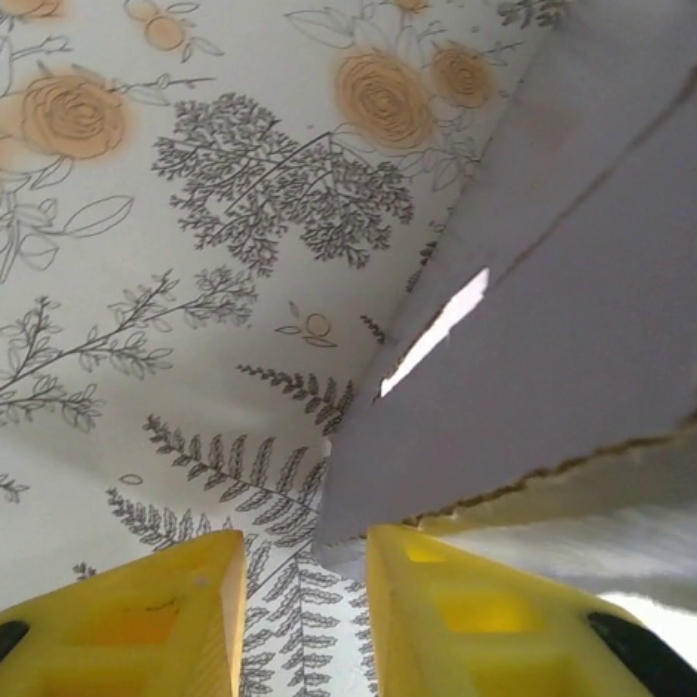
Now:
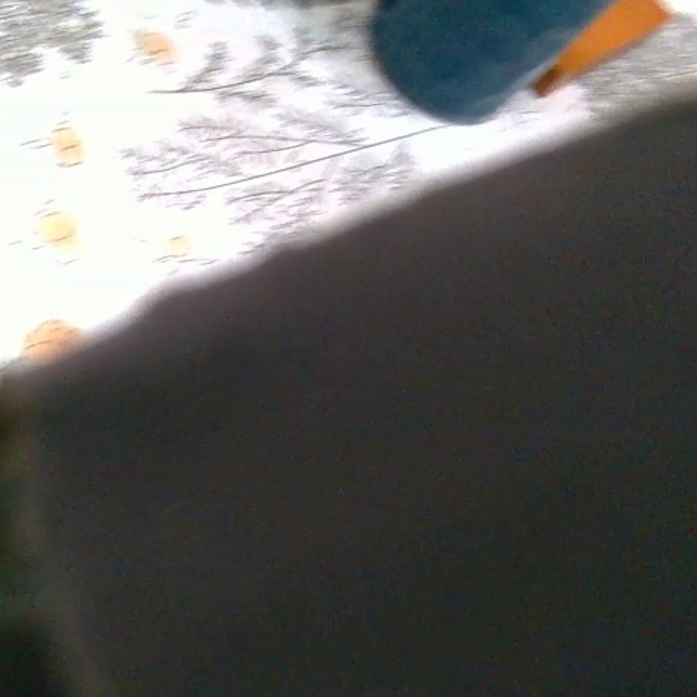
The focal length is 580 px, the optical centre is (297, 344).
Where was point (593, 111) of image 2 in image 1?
out of view
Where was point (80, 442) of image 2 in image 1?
out of view
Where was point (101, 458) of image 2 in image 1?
out of view
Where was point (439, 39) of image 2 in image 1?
out of view
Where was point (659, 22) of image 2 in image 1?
out of view
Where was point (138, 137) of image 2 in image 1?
out of view
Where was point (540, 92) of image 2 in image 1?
out of view
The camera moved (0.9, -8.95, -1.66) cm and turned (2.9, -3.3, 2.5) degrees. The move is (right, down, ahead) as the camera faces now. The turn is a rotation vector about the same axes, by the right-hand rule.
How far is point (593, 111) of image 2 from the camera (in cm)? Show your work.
In image 1: out of view, so can't triangulate
Depth ≈ 31.8 cm
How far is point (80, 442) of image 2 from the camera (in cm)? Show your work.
In image 1: out of view, so can't triangulate
Depth ≈ 11.4 cm
